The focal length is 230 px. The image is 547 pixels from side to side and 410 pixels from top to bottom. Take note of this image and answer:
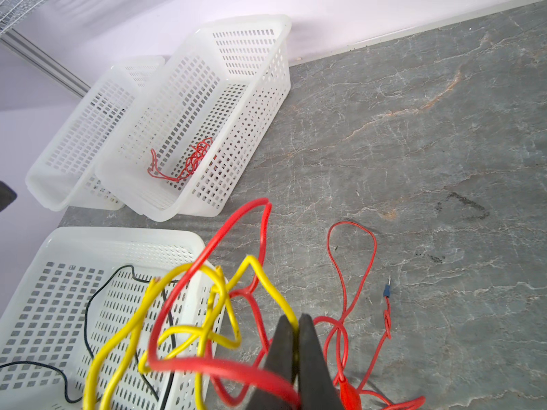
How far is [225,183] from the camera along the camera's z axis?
37.0 cm

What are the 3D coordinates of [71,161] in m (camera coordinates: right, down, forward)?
(-0.499, -0.103, 0.616)

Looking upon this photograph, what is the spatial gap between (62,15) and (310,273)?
0.747m

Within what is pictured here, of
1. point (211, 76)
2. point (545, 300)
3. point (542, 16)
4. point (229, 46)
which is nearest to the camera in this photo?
point (545, 300)

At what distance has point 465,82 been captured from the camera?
0.288m

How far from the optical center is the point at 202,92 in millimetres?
517

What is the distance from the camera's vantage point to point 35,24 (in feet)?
1.907

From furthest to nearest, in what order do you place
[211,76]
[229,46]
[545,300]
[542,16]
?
1. [211,76]
2. [229,46]
3. [542,16]
4. [545,300]

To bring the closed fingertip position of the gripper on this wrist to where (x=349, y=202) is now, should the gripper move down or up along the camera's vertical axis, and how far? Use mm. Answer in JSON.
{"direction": "up", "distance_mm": 51}

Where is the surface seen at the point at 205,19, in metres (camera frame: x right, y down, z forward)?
(-0.136, -0.355, 0.471)

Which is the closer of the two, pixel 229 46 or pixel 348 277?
pixel 348 277

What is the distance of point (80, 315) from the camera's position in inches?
16.82

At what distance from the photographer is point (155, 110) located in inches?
18.59

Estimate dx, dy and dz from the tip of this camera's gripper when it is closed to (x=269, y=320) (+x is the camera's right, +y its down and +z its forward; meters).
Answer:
(-0.010, 0.089, 0.200)

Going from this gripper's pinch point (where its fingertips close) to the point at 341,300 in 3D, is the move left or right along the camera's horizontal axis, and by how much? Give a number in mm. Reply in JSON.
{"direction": "right", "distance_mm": 73}

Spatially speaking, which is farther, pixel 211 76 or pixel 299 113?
pixel 211 76

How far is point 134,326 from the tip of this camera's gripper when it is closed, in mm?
72

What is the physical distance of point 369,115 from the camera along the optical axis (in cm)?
33.8

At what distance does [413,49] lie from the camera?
0.347m

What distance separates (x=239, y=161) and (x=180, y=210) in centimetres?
11.5

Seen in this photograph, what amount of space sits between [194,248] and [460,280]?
27.7cm

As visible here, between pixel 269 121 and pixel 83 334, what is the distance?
1.527 feet

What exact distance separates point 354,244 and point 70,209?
730 mm

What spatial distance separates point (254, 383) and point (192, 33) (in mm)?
586

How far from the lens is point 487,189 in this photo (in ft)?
0.772

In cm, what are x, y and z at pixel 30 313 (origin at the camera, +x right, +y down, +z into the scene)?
(-36.4, 15.2, 38.7)

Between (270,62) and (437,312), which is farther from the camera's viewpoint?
(270,62)
